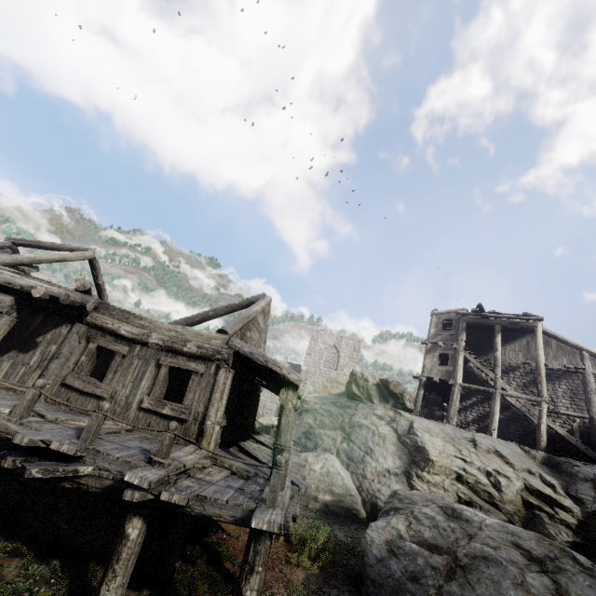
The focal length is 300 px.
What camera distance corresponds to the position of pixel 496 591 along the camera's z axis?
5.91 meters

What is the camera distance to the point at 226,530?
9625 millimetres

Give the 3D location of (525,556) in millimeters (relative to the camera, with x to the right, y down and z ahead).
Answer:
(4811, 5461, 6297)

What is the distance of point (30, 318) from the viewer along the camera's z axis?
9.08 m

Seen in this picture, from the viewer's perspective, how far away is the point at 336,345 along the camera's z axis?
114 feet

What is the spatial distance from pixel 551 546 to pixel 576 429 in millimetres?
15088

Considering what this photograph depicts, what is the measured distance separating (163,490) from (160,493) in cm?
5

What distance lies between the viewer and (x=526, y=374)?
21.0m

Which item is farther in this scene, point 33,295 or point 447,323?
point 447,323

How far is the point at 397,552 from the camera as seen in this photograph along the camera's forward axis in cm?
762

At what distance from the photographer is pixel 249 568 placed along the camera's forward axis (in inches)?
190

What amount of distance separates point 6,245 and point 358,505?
21490 millimetres

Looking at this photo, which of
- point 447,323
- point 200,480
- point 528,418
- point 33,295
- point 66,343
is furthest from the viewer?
point 447,323

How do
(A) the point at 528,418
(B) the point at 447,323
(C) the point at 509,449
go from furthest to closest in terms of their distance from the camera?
(B) the point at 447,323, (A) the point at 528,418, (C) the point at 509,449

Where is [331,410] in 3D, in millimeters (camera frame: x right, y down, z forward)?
(2179, 7396, 19641)

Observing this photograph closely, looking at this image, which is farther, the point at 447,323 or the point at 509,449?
the point at 447,323

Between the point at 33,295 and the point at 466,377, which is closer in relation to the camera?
the point at 33,295

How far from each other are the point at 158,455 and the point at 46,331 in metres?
6.19

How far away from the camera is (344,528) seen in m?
12.2

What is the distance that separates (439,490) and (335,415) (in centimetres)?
690

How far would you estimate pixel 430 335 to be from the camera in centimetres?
2347

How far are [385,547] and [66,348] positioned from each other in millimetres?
10398

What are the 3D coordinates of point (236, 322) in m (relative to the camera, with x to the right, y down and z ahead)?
(-2.03, 0.81, 9.76)
